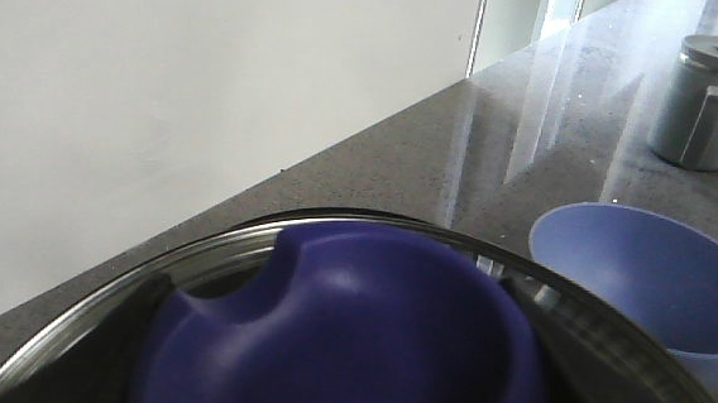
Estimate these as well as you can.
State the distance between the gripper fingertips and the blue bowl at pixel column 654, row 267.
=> 444 millimeters
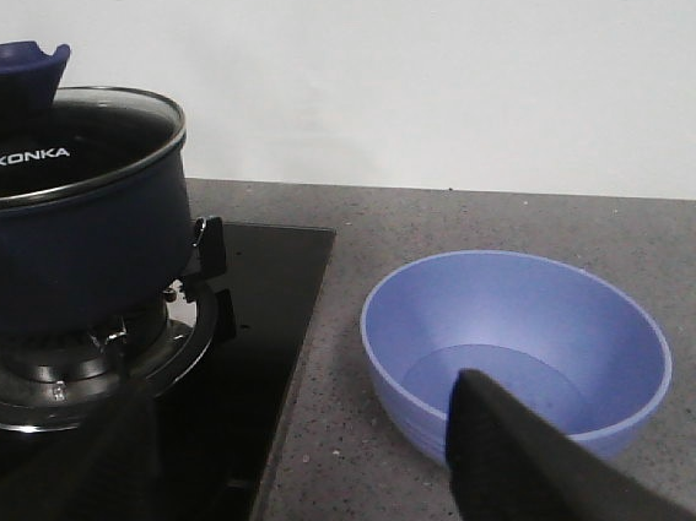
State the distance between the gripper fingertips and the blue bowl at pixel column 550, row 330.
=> 291 millimeters
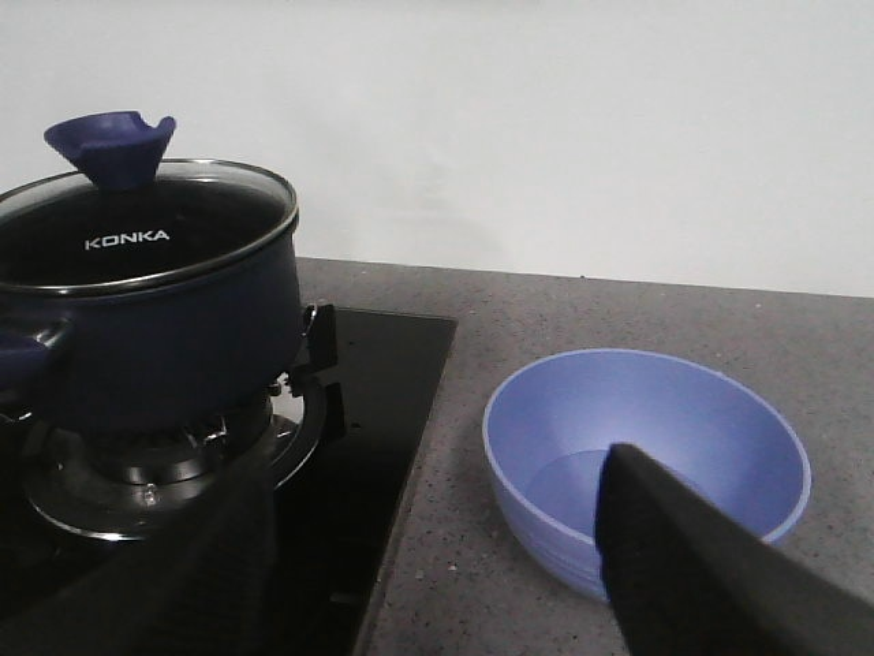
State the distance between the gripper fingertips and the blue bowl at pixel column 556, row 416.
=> 277 millimeters
